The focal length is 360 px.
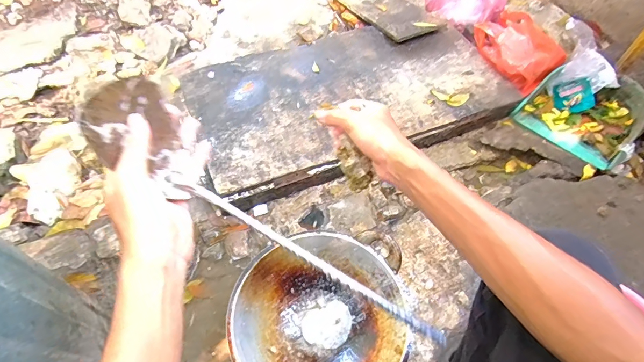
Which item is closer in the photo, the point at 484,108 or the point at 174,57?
the point at 484,108

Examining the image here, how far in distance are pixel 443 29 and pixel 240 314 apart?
1.04 meters

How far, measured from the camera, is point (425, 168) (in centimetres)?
36.5

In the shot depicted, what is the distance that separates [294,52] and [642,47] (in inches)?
36.45

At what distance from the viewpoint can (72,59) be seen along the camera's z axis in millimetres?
1165

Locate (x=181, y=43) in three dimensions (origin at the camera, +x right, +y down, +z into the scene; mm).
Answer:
(-471, -462, 1215)

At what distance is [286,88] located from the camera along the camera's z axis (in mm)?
1025

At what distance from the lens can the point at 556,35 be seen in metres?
1.24

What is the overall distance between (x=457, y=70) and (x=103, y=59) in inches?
43.98

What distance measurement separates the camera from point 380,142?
0.39 meters

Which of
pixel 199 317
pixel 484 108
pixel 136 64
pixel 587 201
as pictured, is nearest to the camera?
pixel 199 317

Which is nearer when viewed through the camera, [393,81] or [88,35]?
[393,81]

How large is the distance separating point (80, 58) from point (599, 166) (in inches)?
61.22

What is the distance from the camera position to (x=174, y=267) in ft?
0.94

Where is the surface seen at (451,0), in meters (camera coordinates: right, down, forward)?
(0.421, -0.590, 1.182)

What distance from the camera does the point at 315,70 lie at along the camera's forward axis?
1.07 meters

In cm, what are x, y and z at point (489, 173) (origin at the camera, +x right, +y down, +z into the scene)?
(47.7, -2.1, 103.1)

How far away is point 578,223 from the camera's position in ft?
2.82

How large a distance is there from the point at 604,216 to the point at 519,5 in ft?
2.90

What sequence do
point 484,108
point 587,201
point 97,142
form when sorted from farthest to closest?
point 484,108 → point 587,201 → point 97,142

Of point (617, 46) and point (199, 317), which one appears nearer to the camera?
point (199, 317)

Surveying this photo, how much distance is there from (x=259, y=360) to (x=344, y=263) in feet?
0.82

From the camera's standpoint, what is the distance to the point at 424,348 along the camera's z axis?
2.384 ft
